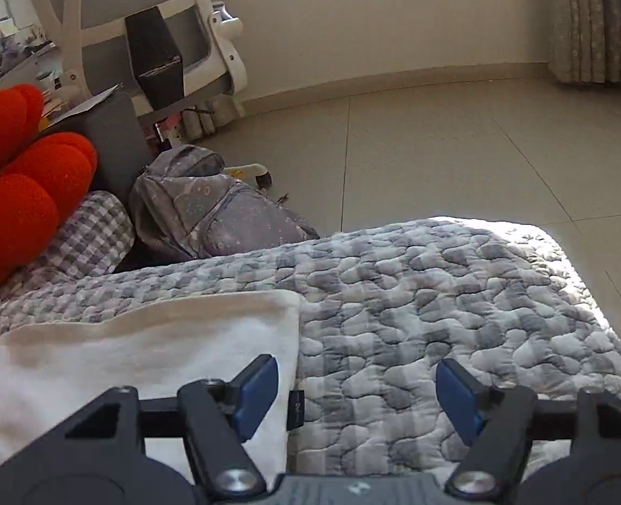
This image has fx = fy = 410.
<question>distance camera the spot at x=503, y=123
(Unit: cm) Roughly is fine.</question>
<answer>Somewhere near 142 centimeters.</answer>
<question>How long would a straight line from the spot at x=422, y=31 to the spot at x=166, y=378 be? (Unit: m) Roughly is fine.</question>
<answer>I get 2.07 meters.</answer>
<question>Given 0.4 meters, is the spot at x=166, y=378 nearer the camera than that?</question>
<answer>yes</answer>
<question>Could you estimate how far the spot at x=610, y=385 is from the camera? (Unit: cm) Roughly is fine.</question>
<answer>I'd say 16 centimeters.</answer>
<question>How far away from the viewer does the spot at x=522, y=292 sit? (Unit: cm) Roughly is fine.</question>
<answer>23 centimeters, roughly.</answer>
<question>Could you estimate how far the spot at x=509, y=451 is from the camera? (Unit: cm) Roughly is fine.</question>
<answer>6 centimeters, roughly.</answer>
